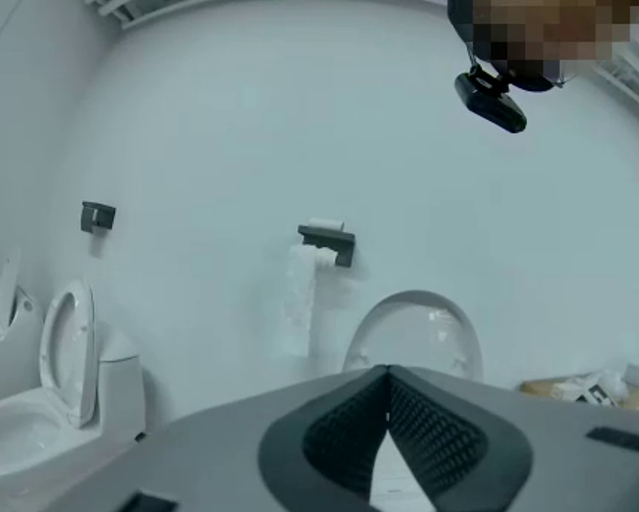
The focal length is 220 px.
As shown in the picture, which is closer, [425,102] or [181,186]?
[425,102]

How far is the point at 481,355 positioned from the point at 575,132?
1227mm

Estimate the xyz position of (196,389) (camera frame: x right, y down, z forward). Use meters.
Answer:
(-0.502, 0.509, 0.805)

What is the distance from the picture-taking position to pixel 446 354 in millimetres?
465

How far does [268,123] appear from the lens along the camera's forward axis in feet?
2.70

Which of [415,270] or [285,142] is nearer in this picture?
[415,270]

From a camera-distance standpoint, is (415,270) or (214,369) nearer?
(415,270)

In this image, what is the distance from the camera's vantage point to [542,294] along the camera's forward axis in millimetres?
573

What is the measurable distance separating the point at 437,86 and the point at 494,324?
985 millimetres

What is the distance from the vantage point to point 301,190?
2.540 feet

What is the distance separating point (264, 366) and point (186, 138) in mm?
953

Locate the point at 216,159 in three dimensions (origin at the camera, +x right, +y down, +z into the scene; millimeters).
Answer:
(-413, -366, 849)

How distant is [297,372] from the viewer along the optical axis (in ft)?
2.41

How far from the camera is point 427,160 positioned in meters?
0.70

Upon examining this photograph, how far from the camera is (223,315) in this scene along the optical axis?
0.80 meters

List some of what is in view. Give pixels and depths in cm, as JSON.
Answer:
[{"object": "lid", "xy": [412, 333], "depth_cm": 49.2}]

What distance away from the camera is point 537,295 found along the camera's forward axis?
0.58 meters

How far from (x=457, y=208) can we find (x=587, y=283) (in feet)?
2.34
